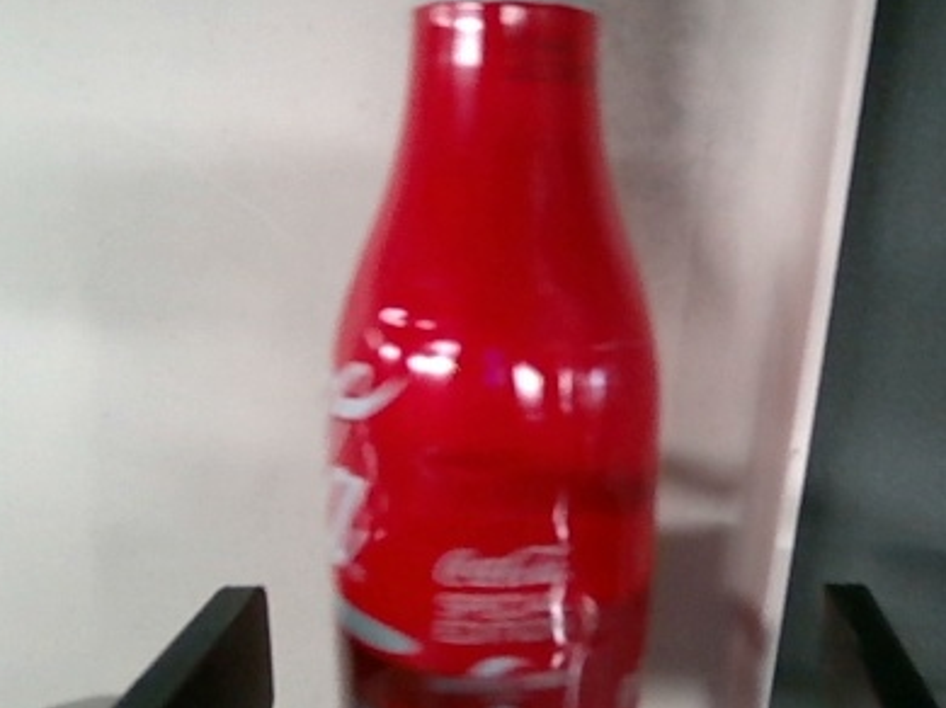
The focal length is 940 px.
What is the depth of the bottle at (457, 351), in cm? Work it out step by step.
True size ≈ 5.0 cm
Edges: (335, 351), (653, 351)
Size in pixels = 653 − 335 = 318 px
Distance = focal length × true size / size in pixels = 940 × 5.0 / 318 = 14.8 cm
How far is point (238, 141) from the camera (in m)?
0.195
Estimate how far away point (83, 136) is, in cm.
20.1
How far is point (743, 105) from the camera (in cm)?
17.9
